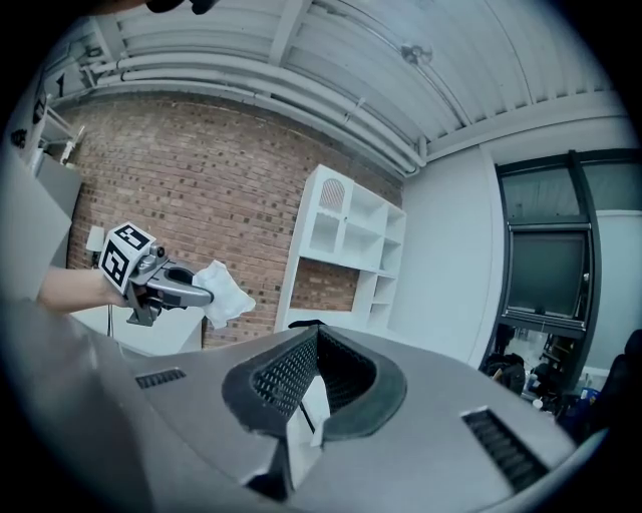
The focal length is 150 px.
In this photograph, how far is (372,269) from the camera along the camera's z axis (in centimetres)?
123.5

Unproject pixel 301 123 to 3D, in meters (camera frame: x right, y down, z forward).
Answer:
(-0.192, -1.284, 1.221)

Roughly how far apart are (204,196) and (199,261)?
1.567 feet

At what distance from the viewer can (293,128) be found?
119.0cm

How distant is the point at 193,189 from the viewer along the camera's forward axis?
888mm

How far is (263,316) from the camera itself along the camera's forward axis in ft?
3.769

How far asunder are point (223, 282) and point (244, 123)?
1501mm

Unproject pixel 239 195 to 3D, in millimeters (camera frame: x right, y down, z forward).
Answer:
(-625, -445, 1041)

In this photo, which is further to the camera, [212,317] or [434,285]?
[434,285]

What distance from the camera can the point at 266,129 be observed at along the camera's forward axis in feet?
3.564

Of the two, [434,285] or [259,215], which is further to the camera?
[434,285]

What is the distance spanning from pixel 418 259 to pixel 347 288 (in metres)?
0.830

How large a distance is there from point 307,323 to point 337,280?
0.506m

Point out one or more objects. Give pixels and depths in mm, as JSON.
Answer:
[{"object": "white wad", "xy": [223, 294], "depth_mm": 225}]

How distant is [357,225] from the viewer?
114.6cm

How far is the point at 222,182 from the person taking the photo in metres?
0.978

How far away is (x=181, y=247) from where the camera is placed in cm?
87.3

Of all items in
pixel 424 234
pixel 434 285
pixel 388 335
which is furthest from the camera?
pixel 424 234
